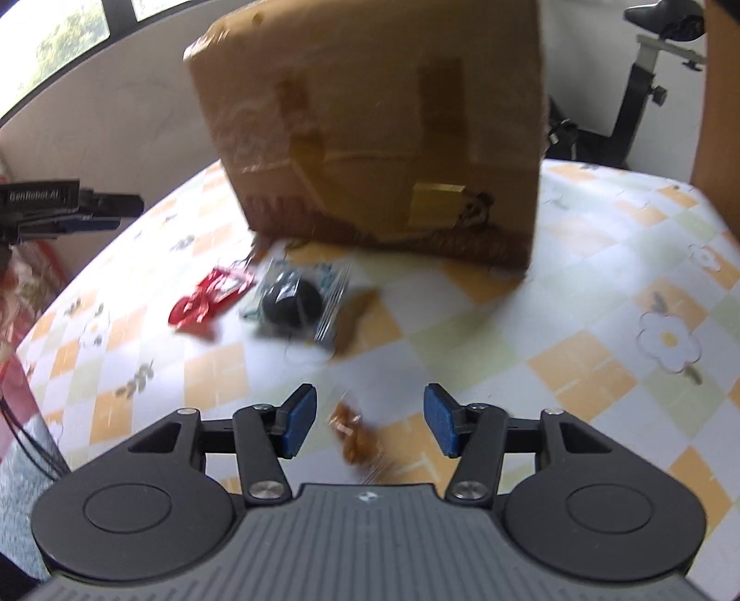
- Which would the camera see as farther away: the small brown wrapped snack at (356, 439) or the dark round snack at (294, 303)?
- The dark round snack
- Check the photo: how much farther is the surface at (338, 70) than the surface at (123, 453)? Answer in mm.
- 133 mm
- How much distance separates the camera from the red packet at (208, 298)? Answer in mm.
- 288 mm
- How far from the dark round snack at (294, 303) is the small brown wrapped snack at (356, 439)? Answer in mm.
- 112 mm
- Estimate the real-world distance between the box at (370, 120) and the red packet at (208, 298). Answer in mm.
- 202 mm
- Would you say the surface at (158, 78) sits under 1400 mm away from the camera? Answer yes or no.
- Yes
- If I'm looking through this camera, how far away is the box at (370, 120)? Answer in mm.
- 211 mm
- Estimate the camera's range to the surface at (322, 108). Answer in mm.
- 217 mm
